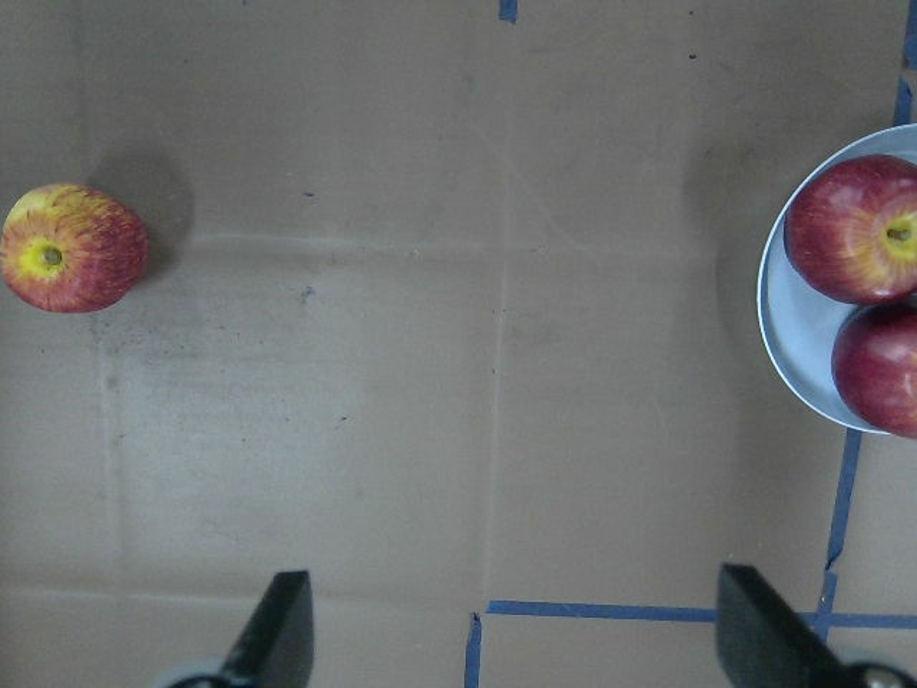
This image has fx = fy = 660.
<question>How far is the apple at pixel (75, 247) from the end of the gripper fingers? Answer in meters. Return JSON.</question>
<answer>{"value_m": 0.302}</answer>
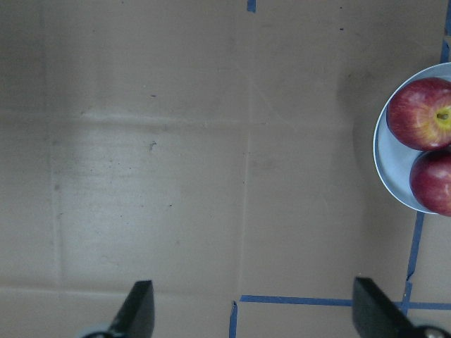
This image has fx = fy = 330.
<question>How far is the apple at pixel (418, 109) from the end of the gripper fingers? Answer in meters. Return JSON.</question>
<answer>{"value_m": 0.282}</answer>
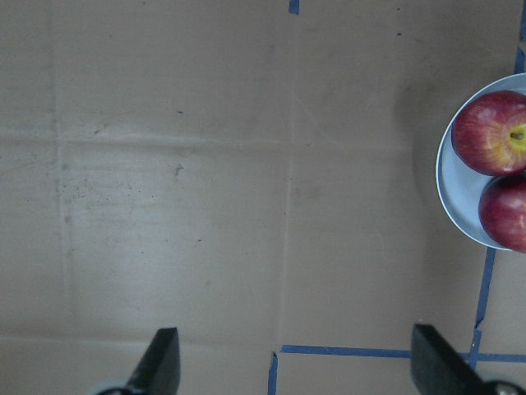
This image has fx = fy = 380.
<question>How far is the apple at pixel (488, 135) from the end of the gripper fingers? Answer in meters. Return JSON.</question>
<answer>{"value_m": 0.281}</answer>
